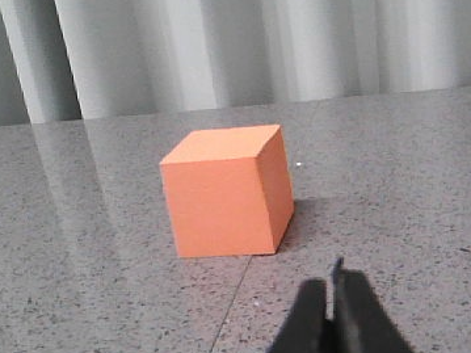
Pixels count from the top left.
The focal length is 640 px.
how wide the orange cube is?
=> 8.4 centimetres.
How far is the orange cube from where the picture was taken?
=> 37.4 centimetres.
